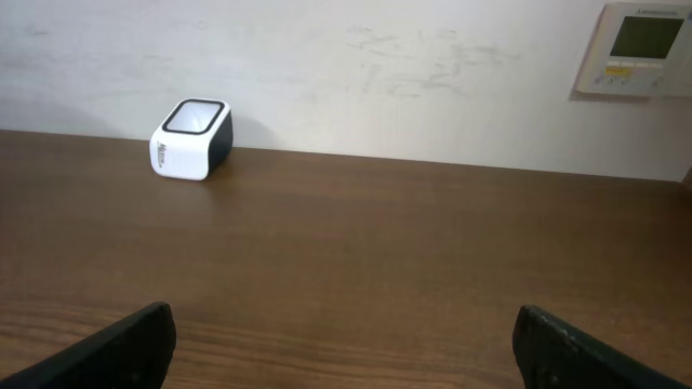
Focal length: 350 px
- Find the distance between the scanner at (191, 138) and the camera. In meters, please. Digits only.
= 0.499
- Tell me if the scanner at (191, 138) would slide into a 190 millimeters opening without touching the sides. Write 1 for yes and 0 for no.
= 1
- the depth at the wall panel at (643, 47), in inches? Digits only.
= 20.2
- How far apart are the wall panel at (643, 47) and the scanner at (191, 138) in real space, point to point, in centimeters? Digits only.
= 67.4
